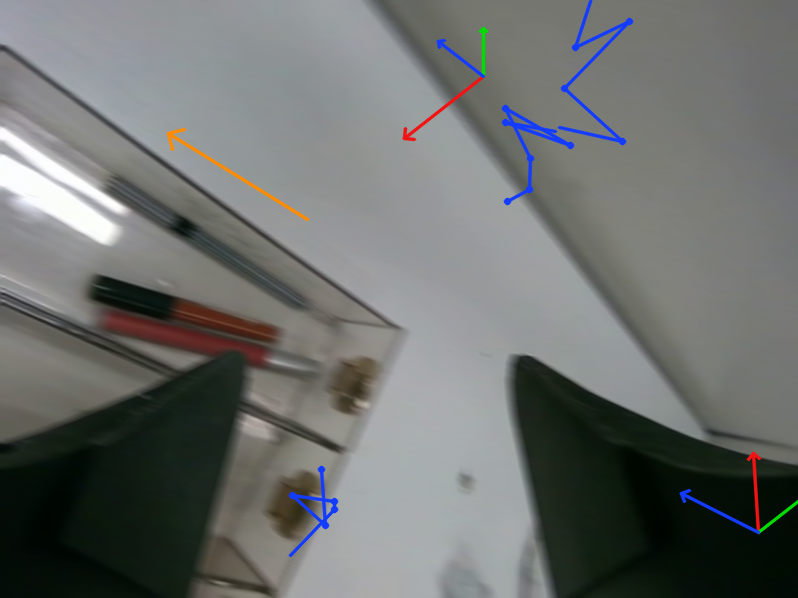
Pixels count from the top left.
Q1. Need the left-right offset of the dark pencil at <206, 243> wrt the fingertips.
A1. left 99 mm

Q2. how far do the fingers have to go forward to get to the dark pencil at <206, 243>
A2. 115 mm

